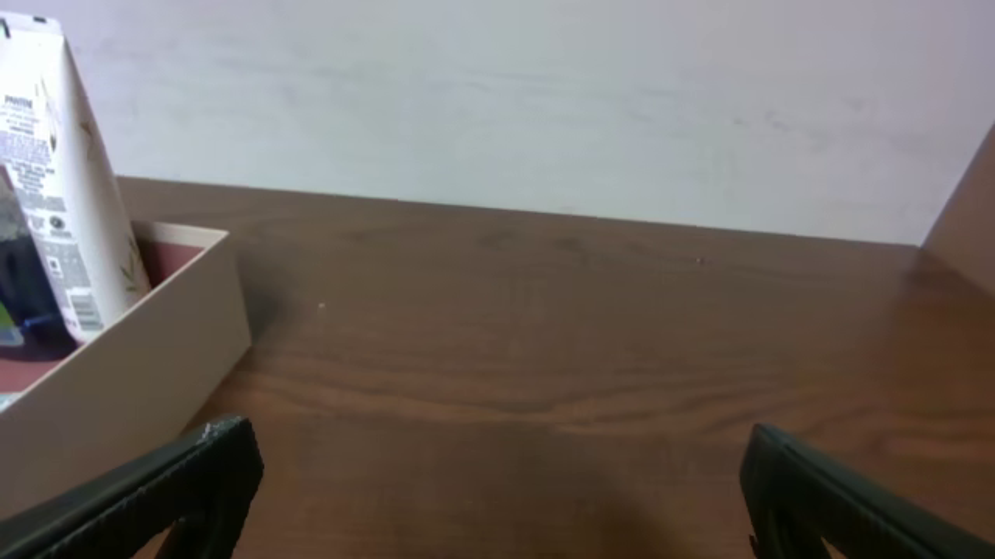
To grab the toothpaste @ (x=53, y=154), do I steer left or right?
left
